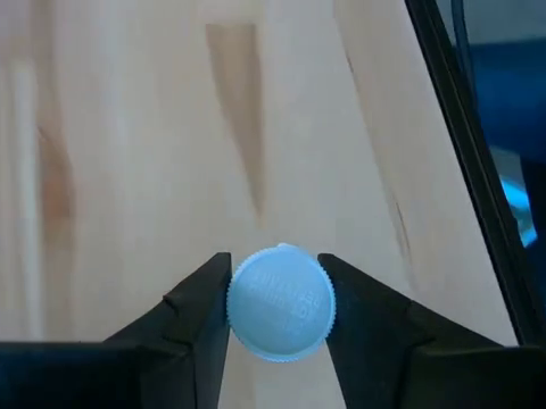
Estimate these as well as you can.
the pale ribbed cap at [279, 303] z-depth: 9 cm
the point at [267, 52]/the point at [16, 206] farther from lens: The point at [267, 52]
estimated depth of the point at [185, 108]: 20 cm
the point at [257, 199] distance from viewpoint: 19 cm
the point at [26, 170] camera distance: 17 cm
